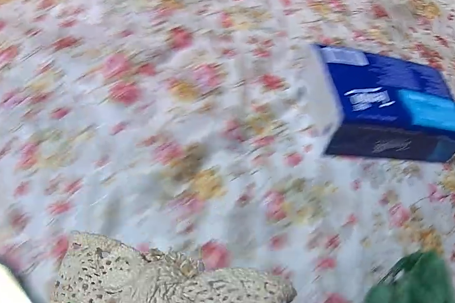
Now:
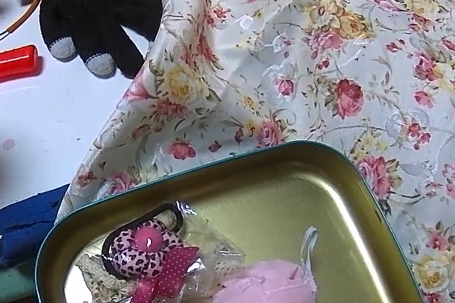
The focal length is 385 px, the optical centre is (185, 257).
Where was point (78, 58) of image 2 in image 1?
out of view
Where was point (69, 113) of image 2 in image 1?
out of view
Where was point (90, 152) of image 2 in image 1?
out of view
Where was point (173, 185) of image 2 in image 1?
out of view
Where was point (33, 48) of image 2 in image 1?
out of view
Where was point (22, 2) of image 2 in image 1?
out of view
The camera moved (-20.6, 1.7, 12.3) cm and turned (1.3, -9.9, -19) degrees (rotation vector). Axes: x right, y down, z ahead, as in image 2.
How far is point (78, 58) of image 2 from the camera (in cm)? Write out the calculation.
In image 1: out of view, so can't triangulate
Estimated depth ≈ 28.5 cm
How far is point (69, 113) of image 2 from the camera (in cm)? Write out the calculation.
In image 1: out of view, so can't triangulate
Estimated depth ≈ 26.8 cm
